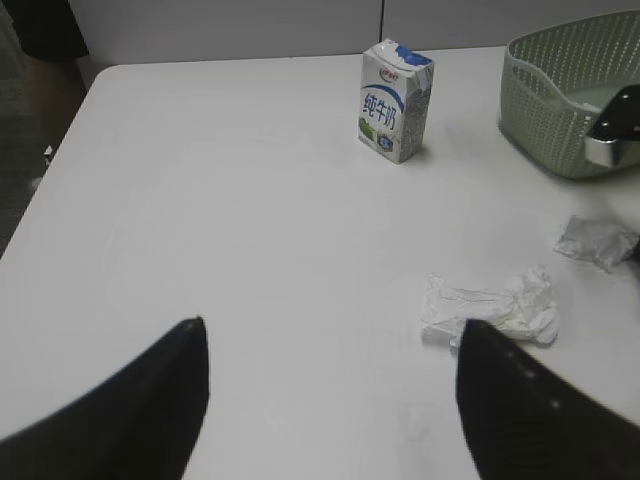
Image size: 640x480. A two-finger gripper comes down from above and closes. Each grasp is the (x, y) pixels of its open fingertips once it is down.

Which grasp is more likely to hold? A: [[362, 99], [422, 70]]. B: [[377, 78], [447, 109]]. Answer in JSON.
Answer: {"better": "A", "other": "finger_hits_object"}

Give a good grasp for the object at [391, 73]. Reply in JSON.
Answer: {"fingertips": [[355, 76], [436, 94]]}

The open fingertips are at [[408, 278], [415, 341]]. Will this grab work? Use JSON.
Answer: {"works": false, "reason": "slips"}

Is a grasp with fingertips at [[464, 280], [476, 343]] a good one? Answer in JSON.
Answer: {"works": true}

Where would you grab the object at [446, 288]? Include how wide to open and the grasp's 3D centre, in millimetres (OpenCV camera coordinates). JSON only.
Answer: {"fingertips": [[469, 286], [489, 340]], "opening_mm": 50, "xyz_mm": [125, 70, 396]}

